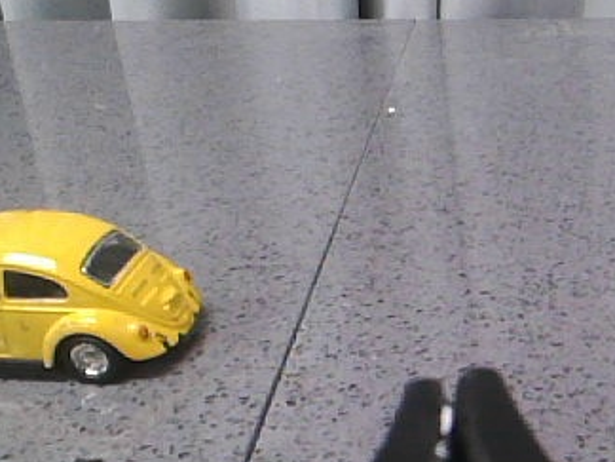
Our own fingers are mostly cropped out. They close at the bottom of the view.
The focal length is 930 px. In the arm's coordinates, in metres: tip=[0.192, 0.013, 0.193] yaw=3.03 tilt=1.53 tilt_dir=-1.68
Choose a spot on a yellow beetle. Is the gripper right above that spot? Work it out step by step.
Yellow beetle: at (57, 288)
Spot straight below the gripper: below the picture
Error right in the picture ≈ -0.122 m
Error up in the picture ≈ 0.147 m
Picture right, in the arm's axes = (cos(yaw), sin(yaw)) = (cos(3.03), sin(3.03)) = (-0.994, 0.111)
Picture up, in the arm's axes = (-sin(yaw), cos(yaw)) = (-0.111, -0.994)
Move = error right × picture right + error up × picture up = -0.122 × (-0.994, 0.111) + 0.147 × (-0.111, -0.994) = (0.105, -0.160) m
Goal = tip + move = (0.192, 0.013) + (0.105, -0.160) = (0.297, -0.147) m
Length of the move = √(0.105² + (-0.160)²) = 0.191 m
Lined up (within 0.02 m)? 0.191 ≥ 0.02, so no
